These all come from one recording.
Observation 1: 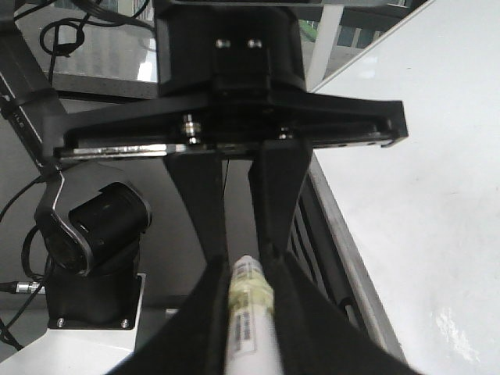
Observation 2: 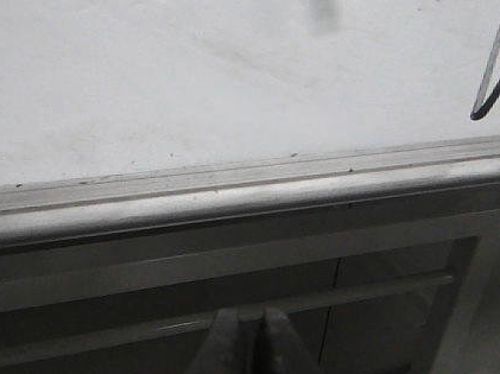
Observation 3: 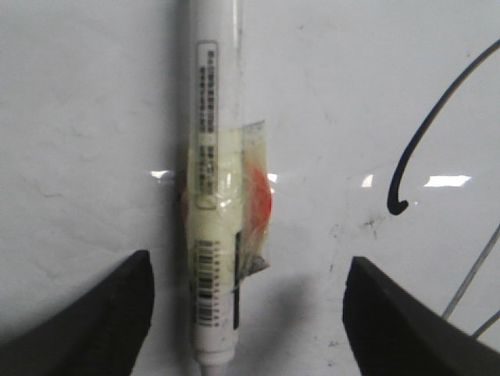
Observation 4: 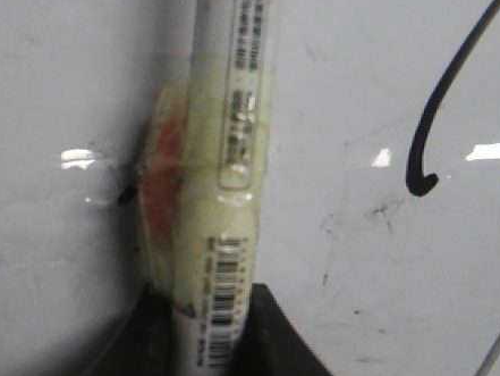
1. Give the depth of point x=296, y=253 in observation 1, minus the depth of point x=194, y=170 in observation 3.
681 millimeters
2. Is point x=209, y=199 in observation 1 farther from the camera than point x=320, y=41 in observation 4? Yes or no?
yes
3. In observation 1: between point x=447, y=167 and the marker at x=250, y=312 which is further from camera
point x=447, y=167
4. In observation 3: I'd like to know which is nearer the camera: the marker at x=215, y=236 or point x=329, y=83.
the marker at x=215, y=236
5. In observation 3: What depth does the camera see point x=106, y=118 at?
107 millimeters
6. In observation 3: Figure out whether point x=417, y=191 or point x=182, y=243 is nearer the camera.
point x=182, y=243
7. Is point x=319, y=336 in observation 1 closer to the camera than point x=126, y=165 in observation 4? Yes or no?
yes
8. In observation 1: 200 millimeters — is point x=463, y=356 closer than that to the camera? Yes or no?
no
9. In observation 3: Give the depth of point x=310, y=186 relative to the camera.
132 millimeters
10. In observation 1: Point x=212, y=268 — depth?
103 millimeters
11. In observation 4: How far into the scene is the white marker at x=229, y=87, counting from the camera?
87 millimeters
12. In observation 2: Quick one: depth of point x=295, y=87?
240 millimeters
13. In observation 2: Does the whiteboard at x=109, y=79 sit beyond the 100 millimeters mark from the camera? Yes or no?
yes
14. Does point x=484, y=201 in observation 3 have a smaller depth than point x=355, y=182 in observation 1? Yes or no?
yes
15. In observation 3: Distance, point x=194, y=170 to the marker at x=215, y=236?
18 millimeters
